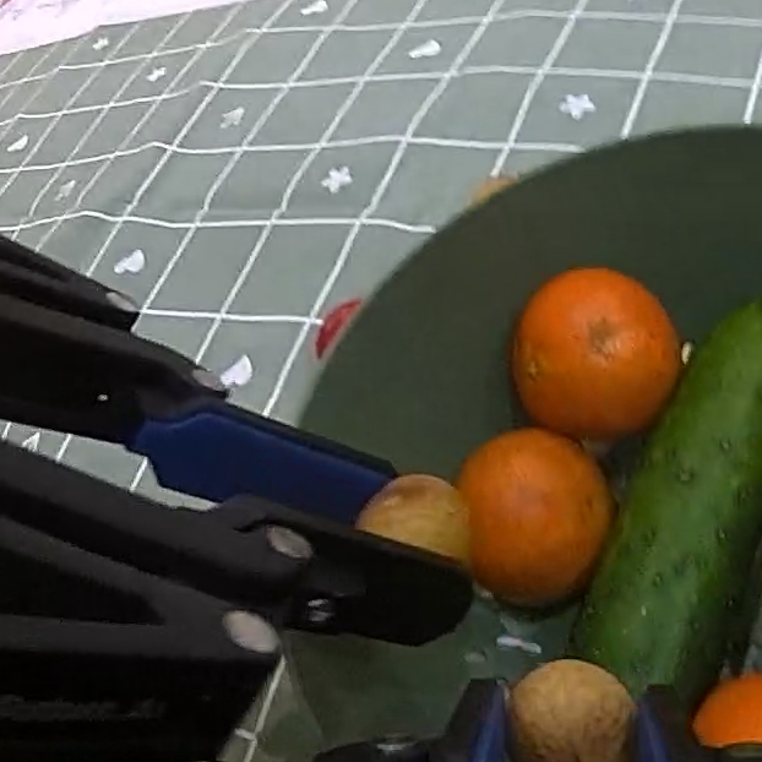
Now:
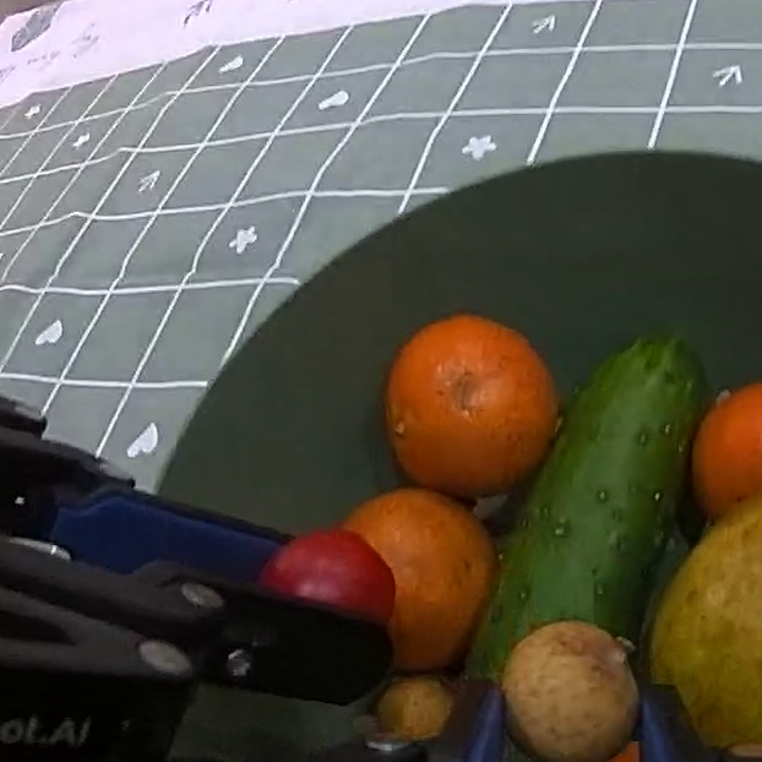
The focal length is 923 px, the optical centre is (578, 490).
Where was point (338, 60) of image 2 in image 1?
[427, 11]
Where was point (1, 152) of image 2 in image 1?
[68, 82]
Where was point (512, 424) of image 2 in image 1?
[644, 371]
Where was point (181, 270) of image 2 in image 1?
[271, 206]
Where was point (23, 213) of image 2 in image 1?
[97, 143]
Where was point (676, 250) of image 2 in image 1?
out of view
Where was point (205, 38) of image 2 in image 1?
out of view
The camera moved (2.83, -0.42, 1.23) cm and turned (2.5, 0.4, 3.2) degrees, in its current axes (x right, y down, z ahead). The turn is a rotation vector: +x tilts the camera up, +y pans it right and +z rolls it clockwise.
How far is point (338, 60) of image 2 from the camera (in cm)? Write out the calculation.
In image 1: (427, 11)
Lens distortion: too large to triangulate
Depth by eye ≈ 42.1 cm
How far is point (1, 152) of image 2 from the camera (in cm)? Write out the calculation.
In image 1: (68, 82)
Lens distortion: too large to triangulate
Depth by eye ≈ 48.6 cm
